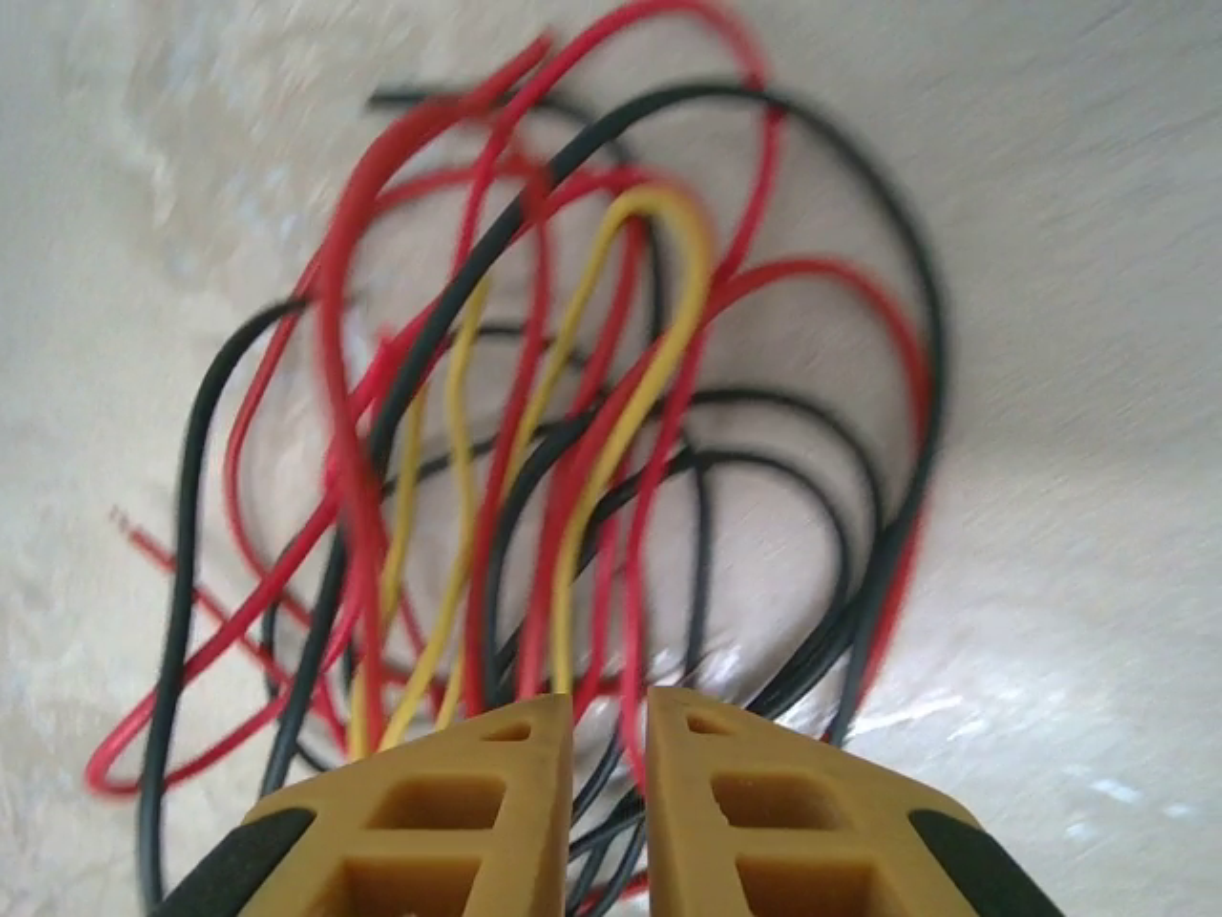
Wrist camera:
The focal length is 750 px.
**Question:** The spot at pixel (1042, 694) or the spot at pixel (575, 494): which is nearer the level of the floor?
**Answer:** The spot at pixel (1042, 694) is lower.

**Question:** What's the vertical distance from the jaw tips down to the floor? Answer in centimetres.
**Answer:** The tips are 5.4cm up.

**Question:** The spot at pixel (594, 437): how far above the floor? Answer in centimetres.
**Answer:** Its height is 2.1cm.

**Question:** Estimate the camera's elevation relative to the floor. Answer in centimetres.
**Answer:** The camera is at 13.3cm.

